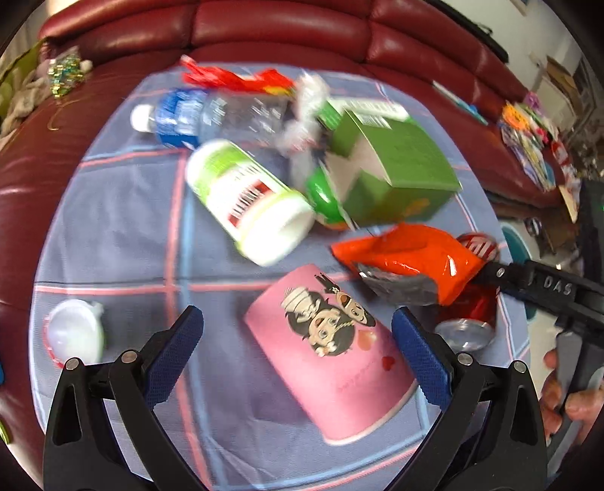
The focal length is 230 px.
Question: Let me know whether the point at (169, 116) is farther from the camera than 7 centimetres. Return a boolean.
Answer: true

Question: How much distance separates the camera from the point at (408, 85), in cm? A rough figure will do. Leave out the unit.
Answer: 65

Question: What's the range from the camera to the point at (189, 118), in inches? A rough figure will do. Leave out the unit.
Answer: 7

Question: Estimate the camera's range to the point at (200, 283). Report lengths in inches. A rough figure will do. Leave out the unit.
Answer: 6

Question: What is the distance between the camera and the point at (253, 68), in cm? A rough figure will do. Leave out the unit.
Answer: 33

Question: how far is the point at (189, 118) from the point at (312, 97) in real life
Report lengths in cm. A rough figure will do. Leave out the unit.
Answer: 12

